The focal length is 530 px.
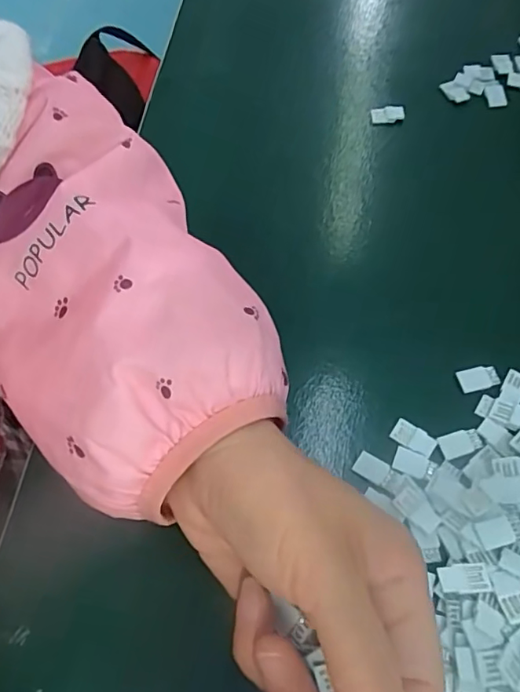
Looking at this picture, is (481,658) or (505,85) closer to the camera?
(481,658)

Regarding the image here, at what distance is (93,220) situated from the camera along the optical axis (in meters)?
0.21

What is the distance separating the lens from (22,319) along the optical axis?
228mm

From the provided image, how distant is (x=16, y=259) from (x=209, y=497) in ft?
0.43

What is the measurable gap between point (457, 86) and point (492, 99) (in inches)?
0.99

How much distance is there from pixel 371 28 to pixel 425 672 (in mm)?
414

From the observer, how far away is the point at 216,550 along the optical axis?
20.5 cm

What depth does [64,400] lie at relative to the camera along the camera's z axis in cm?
19.4

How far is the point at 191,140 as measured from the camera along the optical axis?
375mm

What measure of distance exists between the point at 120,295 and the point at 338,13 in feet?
1.10

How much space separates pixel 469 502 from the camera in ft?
0.77

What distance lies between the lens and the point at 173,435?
7.38 inches

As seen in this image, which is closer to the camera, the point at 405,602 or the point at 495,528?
the point at 405,602

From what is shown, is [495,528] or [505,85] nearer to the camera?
[495,528]

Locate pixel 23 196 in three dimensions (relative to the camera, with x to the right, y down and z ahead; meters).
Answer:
(-0.108, -0.069, 0.241)

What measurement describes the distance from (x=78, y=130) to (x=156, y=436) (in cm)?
15.1

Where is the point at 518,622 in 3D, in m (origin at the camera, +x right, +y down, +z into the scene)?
(0.101, 0.108, 0.208)

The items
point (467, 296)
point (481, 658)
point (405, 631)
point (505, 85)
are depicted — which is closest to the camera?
point (405, 631)

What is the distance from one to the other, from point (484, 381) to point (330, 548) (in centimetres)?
14.9

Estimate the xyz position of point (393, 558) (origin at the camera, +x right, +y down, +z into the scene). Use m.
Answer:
(0.045, 0.072, 0.180)

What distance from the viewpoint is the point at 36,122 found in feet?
0.78

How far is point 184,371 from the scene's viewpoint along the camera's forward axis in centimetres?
18.5

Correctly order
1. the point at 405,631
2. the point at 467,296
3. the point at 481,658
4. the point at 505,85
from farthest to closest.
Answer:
1. the point at 467,296
2. the point at 505,85
3. the point at 481,658
4. the point at 405,631
